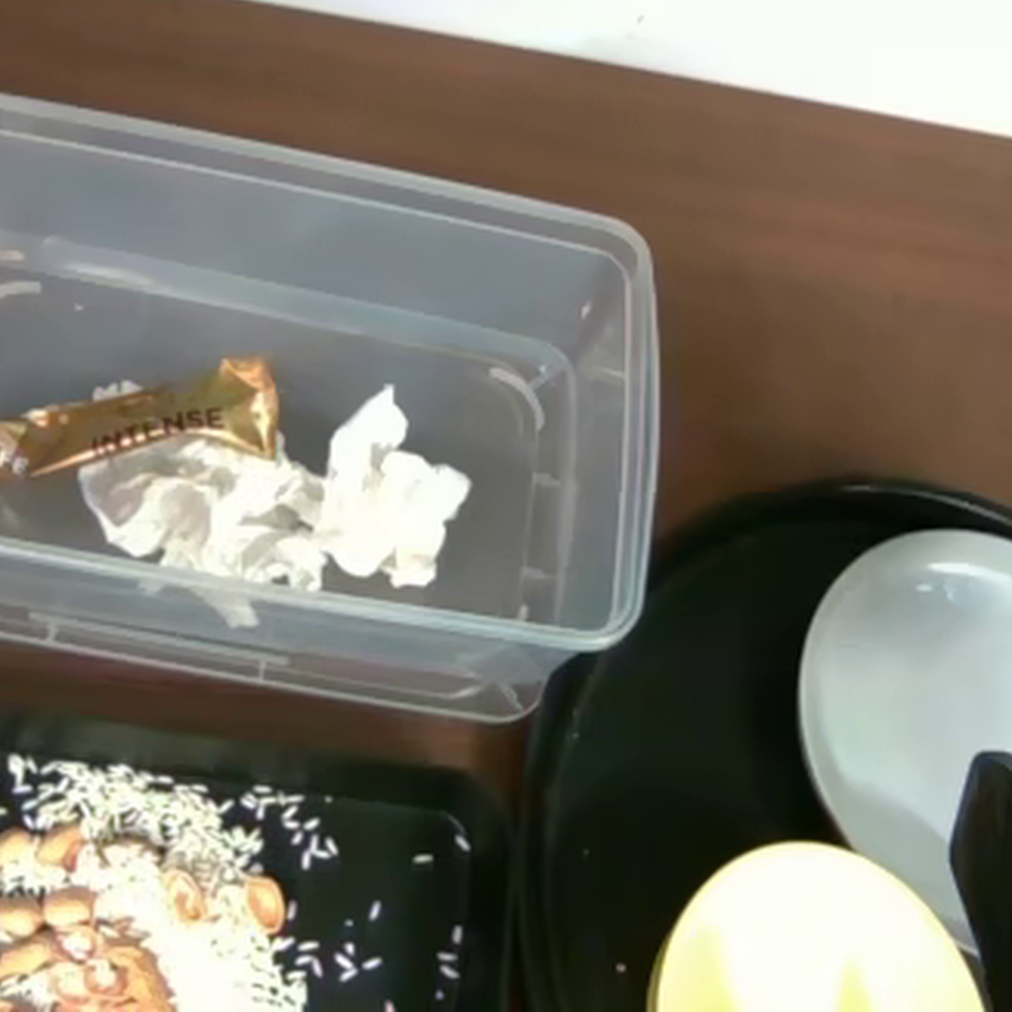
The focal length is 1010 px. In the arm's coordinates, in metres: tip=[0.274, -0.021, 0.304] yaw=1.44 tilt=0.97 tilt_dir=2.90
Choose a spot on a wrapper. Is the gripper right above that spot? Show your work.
Wrapper: at (72, 441)
Where the gripper would land: (329, 959)
Error right in the image ≈ -0.119 m
Error up in the image ≈ 0.185 m
Image right, in the arm's axes = (cos(yaw), sin(yaw)) = (cos(1.44), sin(1.44)) = (0.130, 0.991)
Image up, in the arm's axes = (-sin(yaw), cos(yaw)) = (-0.991, 0.130)
Move = error right × image right + error up × image up = -0.119 × (0.130, 0.991) + 0.185 × (-0.991, 0.130) = (-0.199, -0.094) m
Goal = tip + move = (0.274, -0.021) + (-0.199, -0.094) = (0.075, -0.115) m
Length of the move = √((-0.199)² + (-0.094)²) = 0.220 m
Lined up (within 0.02 m)? 0.220 ≥ 0.02, so no
